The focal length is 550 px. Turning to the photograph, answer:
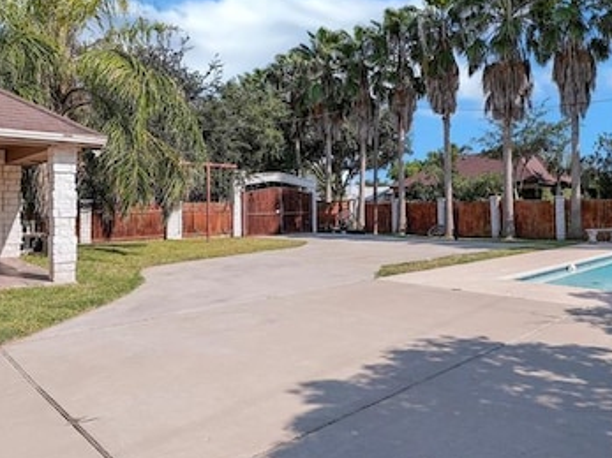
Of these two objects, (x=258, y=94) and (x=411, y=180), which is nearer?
(x=258, y=94)

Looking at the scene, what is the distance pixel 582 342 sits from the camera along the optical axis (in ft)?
17.5

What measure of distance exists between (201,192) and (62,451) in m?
22.2

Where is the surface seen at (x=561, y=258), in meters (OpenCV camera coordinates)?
(6.72, 0.78, 13.53)

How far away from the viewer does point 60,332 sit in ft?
23.3

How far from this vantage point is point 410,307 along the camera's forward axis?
7.56 m

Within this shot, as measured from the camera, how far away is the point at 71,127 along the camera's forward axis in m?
10.3

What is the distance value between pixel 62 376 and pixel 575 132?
18263 millimetres

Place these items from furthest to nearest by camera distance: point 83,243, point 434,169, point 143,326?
point 434,169 → point 83,243 → point 143,326

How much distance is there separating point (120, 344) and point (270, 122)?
80.1ft

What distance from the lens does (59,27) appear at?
14593mm

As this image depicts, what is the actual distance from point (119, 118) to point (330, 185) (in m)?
18.5

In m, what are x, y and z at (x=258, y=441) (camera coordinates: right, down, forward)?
(-0.26, 1.31, 3.62)

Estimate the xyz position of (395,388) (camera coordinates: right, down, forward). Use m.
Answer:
(0.74, 1.26, 4.39)

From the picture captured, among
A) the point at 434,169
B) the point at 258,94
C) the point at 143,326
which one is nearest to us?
the point at 143,326

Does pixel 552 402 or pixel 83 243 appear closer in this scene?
pixel 552 402

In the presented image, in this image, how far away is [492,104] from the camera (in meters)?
20.3

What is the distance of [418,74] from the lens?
23.7 metres

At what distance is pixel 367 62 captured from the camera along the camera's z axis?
82.2 ft

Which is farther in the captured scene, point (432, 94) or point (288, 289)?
point (432, 94)

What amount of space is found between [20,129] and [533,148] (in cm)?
2635

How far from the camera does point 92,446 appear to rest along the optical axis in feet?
12.3

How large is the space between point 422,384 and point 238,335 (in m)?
2.60
